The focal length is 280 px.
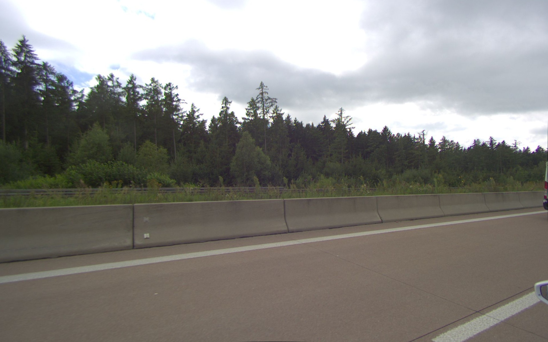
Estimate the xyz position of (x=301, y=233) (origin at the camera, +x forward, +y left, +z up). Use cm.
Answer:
(687, -62, -141)

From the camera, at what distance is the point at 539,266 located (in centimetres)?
472

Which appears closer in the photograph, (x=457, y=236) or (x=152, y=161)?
(x=457, y=236)

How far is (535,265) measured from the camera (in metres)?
4.80

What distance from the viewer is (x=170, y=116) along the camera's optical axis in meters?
72.9

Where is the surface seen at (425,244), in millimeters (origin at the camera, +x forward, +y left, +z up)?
(6022, -3201, -1480)

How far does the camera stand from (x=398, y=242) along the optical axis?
631 cm

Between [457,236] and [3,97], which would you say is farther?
[3,97]

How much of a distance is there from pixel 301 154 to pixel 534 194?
46075mm

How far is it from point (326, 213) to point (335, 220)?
0.30 metres

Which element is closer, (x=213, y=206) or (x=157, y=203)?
(x=157, y=203)

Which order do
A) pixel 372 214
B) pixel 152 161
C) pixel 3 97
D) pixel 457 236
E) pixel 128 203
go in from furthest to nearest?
pixel 3 97 > pixel 152 161 > pixel 372 214 > pixel 457 236 > pixel 128 203

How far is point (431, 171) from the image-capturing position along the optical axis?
71.3 metres

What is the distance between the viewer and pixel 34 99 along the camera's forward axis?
56.9 m

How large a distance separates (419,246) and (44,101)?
261 feet

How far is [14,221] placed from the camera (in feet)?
15.3

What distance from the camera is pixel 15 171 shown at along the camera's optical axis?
31.0 meters

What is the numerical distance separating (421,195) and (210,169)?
36.7 metres

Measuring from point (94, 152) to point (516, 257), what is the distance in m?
39.5

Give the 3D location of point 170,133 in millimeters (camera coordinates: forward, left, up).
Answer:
(77275, 29118, 10504)

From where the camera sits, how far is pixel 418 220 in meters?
9.03

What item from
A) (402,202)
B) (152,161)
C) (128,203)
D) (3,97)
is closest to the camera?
(128,203)

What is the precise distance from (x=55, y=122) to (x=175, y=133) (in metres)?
26.0
